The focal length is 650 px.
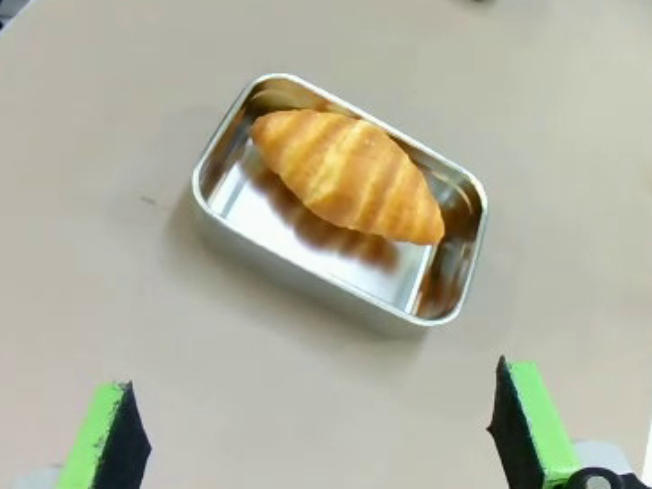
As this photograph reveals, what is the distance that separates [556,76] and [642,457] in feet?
1.243

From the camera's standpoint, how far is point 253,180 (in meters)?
0.451

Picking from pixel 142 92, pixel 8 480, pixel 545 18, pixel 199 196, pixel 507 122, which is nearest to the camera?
pixel 8 480

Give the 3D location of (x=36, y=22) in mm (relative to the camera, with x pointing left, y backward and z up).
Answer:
(222, -445, 168)

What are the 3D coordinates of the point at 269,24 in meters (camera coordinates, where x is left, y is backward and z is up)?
(0.047, -0.520, 0.184)

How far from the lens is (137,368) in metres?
0.370

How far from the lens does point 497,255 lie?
497mm

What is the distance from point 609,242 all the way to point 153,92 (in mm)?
410

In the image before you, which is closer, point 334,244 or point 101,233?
point 101,233

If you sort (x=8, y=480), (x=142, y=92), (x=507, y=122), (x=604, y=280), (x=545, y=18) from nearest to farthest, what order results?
(x=8, y=480) → (x=142, y=92) → (x=604, y=280) → (x=507, y=122) → (x=545, y=18)

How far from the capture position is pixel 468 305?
46.8cm

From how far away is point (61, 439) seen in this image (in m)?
0.337

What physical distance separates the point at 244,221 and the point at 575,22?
1.603 feet

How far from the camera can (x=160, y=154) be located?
0.434 m

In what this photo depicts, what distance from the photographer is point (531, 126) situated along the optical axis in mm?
575

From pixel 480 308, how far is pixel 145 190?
0.254 metres

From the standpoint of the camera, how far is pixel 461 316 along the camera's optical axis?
0.462m

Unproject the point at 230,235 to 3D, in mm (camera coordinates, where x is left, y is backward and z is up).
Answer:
(58, -389, 5)

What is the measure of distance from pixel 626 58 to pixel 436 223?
16.82 inches

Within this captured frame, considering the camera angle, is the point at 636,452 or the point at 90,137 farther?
the point at 636,452

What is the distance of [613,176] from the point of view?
0.590m

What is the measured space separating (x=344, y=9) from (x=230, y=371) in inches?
13.45

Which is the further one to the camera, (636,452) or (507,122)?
(507,122)
